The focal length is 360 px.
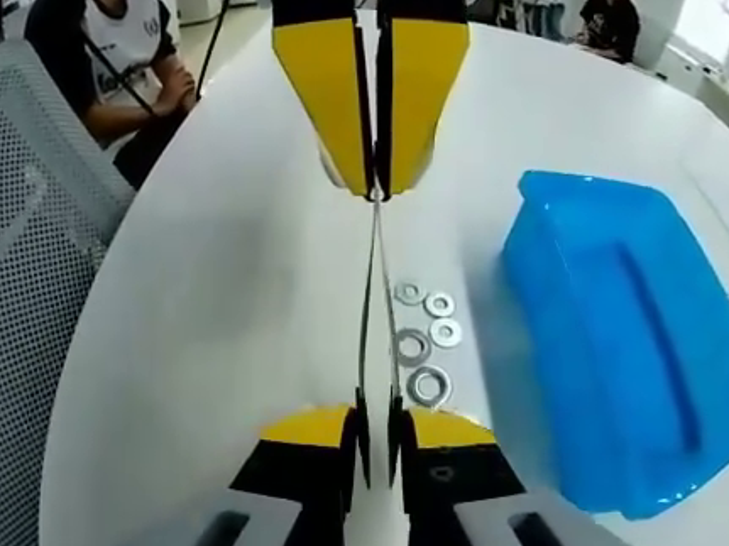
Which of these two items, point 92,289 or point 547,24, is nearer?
point 92,289

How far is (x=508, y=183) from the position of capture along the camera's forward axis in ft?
0.798

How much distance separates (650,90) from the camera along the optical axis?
503 millimetres

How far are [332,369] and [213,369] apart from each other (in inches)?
2.15

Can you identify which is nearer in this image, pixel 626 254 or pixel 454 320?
pixel 454 320

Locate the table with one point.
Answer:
(212,342)

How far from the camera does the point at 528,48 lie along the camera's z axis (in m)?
0.501

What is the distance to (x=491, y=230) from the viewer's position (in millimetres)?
211

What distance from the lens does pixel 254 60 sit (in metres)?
0.371

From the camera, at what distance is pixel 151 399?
0.136m

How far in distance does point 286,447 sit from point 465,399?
9.4 cm

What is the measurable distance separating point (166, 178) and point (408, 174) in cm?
21.3

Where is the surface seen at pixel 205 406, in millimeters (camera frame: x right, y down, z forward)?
(-70, 59, 139)

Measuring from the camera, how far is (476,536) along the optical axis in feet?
0.159

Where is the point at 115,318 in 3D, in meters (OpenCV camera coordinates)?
(-0.134, 0.027, 0.158)

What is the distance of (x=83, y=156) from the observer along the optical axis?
0.176m

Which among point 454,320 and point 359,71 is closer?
point 359,71

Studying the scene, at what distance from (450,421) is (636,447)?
124mm
